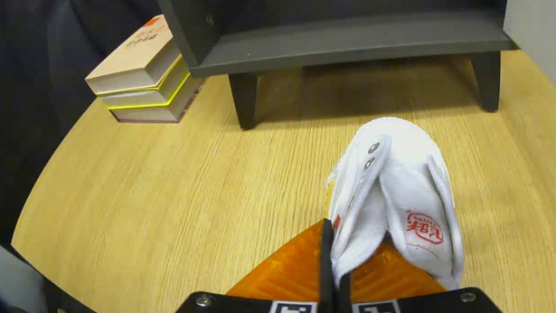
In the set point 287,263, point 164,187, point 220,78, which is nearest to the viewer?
point 287,263

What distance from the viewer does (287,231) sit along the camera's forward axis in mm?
282

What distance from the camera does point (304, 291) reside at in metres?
0.090

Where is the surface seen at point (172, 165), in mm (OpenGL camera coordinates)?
(-146, -20, -393)

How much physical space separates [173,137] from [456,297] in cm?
42.8

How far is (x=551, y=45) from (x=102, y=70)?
0.580 m

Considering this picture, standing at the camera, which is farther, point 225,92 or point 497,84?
point 225,92

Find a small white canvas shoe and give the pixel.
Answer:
(397, 198)

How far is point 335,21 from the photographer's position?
0.295 meters

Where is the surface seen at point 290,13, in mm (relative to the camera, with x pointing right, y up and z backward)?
(11, 210, -341)

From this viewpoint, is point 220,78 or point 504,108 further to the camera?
point 220,78

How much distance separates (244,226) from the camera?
0.300 m

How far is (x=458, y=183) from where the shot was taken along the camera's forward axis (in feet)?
0.829

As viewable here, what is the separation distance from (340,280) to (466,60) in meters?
0.434

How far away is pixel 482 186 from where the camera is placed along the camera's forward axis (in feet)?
0.788

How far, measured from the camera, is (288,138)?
365mm

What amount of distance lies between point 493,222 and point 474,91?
0.694ft

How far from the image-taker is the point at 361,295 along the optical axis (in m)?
0.083
